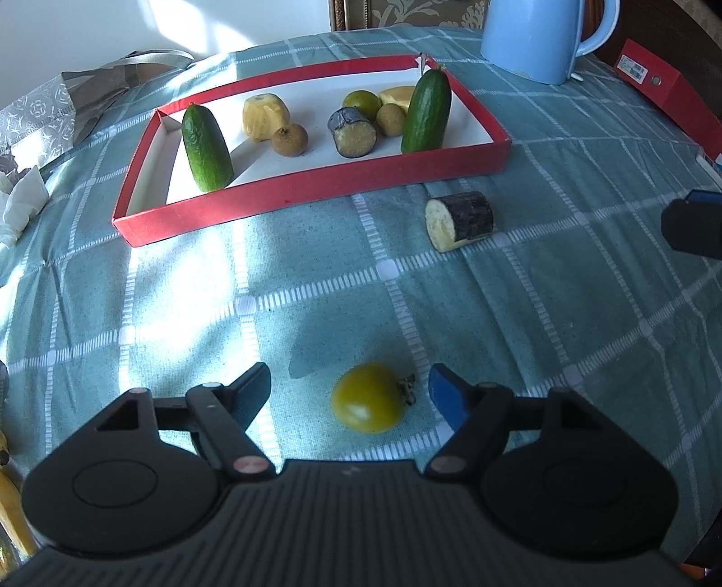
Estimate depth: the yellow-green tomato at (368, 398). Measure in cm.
Roughly 14.5cm.

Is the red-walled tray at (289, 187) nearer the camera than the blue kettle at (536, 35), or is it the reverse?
The red-walled tray is nearer the lens.

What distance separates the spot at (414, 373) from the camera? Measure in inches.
That's 6.9in.

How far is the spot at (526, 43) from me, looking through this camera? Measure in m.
It's about 0.335m away.

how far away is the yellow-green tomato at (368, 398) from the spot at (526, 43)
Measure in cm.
Best guess: 50.1cm.

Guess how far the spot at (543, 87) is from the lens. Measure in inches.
Close to 14.3in.

